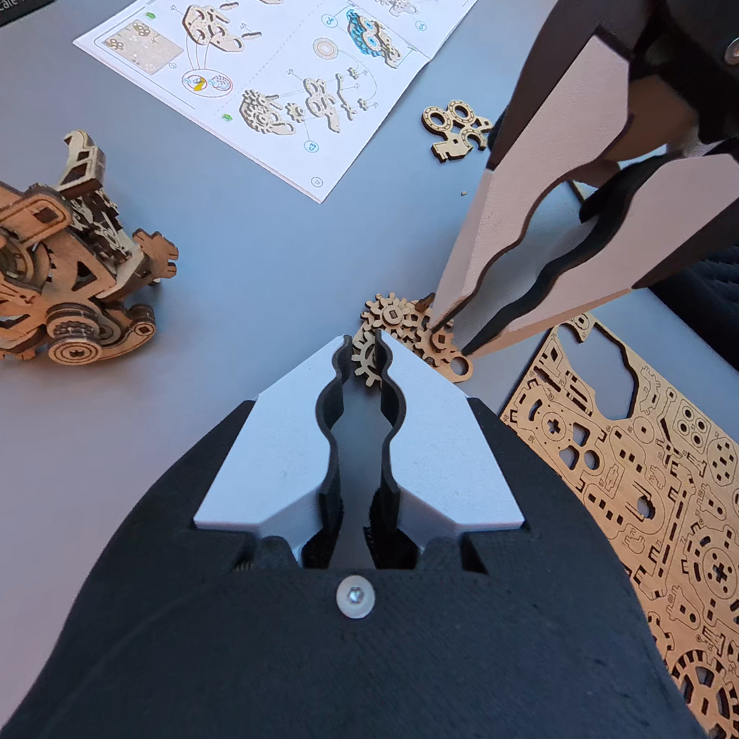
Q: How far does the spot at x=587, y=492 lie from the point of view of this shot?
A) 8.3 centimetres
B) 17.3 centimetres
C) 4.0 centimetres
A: B) 17.3 centimetres
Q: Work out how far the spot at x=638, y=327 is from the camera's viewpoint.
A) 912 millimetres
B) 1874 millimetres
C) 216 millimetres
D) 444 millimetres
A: C) 216 millimetres
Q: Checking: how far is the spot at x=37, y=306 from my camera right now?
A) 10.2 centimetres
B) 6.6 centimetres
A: A) 10.2 centimetres
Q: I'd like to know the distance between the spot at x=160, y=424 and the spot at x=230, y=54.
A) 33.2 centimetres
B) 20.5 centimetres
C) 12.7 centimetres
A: B) 20.5 centimetres
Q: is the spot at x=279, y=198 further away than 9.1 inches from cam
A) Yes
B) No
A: B) No
